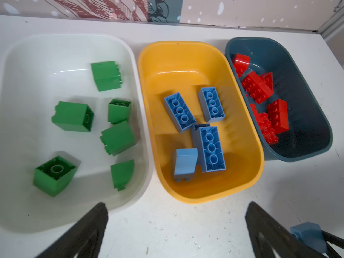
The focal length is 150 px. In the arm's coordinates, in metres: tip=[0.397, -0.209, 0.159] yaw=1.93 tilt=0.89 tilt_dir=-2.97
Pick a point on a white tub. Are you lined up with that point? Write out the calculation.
White tub: at (3, 112)
Spot straight below the gripper: (153, 200)
Gap right in the picture ≈ -0.182 m
Gap up in the picture ≈ 0.092 m
Picture right, in the arm's axes = (cos(yaw), sin(yaw)) = (cos(1.93), sin(1.93)) = (-0.352, 0.936)
Picture up, in the arm's axes = (-sin(yaw), cos(yaw)) = (-0.936, -0.352)
Move = gap right * picture right + gap up * picture up = -0.182 * (-0.352, 0.936) + 0.092 * (-0.936, -0.352) = (-0.022, -0.203) m
Target = tip + move = (0.397, -0.209) + (-0.022, -0.203) = (0.375, -0.412) m
Length of the move = sqrt((-0.022)^2 + (-0.203)^2) = 0.204 m
Lined up (within 0.02 m)? 0.204 >= 0.02, so no
